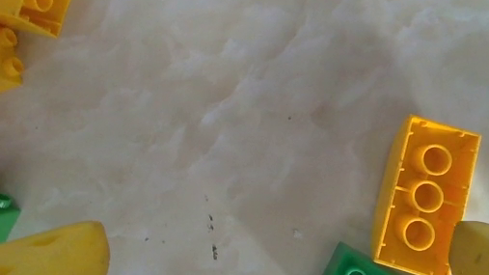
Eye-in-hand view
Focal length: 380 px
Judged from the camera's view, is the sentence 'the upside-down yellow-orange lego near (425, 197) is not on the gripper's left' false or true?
True

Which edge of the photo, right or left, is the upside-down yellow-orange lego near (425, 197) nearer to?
Right

